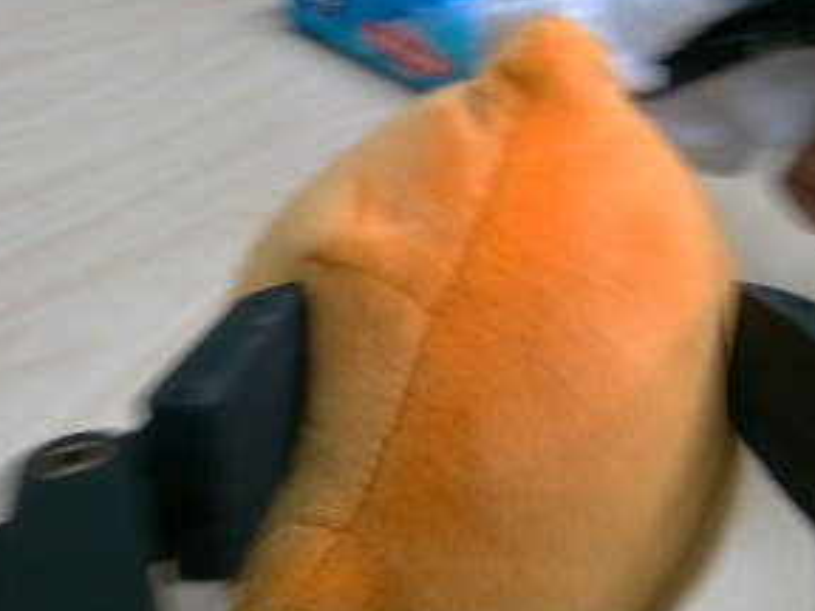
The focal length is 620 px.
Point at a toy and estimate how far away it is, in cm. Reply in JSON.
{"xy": [516, 335], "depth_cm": 8.3}
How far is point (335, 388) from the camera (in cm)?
8.5
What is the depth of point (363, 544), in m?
0.080
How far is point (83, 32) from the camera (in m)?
0.329
